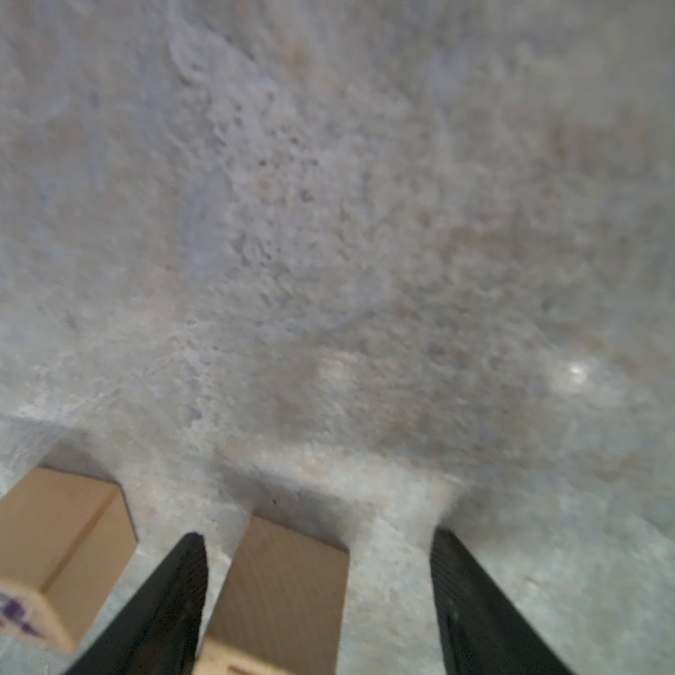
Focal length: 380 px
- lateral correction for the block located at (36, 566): left
